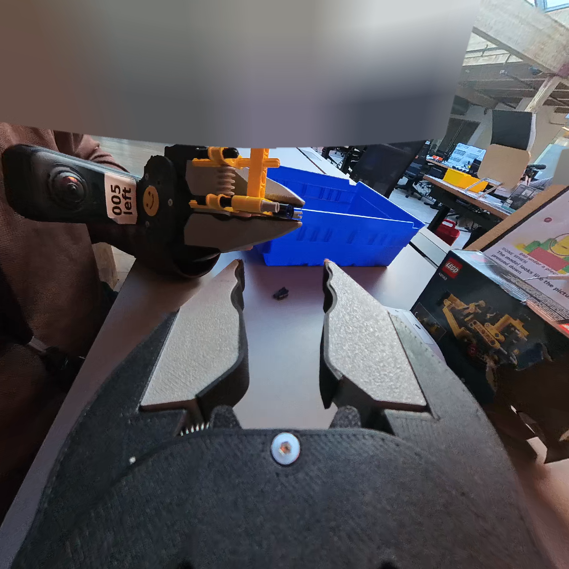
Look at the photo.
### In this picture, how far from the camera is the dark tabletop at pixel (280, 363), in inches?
9.7 in

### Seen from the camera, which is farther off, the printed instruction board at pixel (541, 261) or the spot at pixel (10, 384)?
the printed instruction board at pixel (541, 261)

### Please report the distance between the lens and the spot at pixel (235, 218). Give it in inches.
6.3 in

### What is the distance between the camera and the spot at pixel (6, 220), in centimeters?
17.0 cm

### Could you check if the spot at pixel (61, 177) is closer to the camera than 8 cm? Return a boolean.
false

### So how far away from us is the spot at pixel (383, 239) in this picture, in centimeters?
41.4 cm

